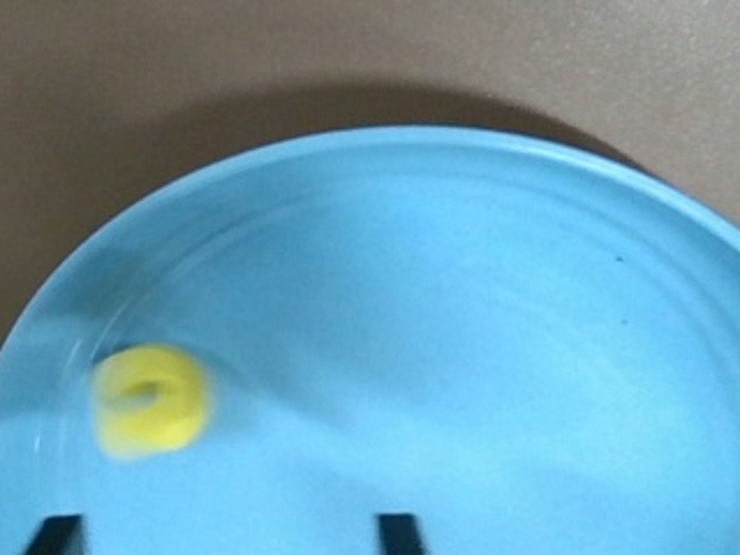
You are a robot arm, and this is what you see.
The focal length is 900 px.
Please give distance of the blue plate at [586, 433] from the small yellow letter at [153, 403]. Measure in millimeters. 98 millimetres
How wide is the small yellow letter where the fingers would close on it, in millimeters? 26 millimetres
